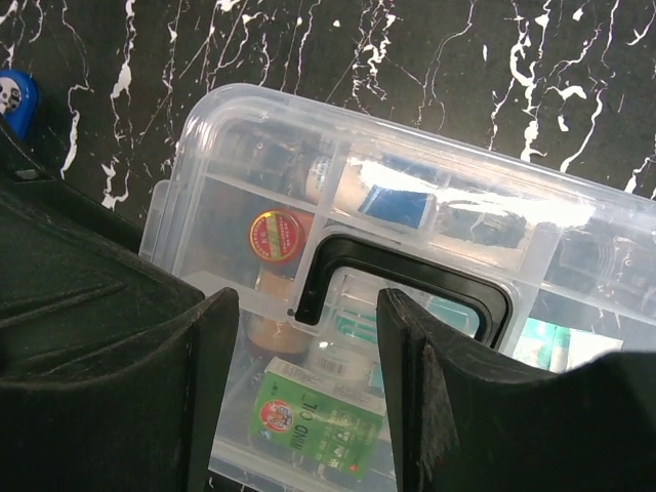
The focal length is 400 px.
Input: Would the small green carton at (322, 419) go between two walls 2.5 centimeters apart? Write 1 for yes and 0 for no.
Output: 0
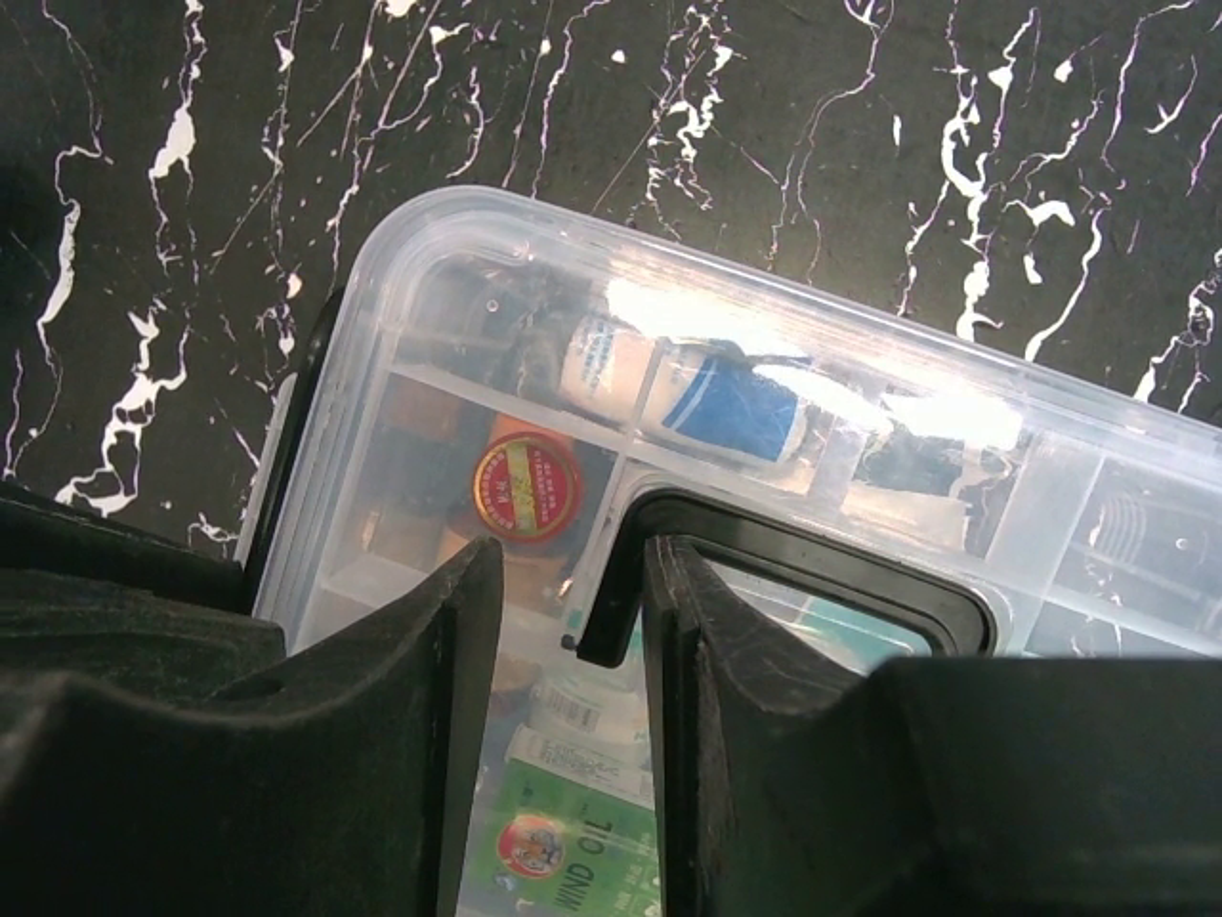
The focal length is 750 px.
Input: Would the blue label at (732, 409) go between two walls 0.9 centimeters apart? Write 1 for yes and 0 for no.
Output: 0
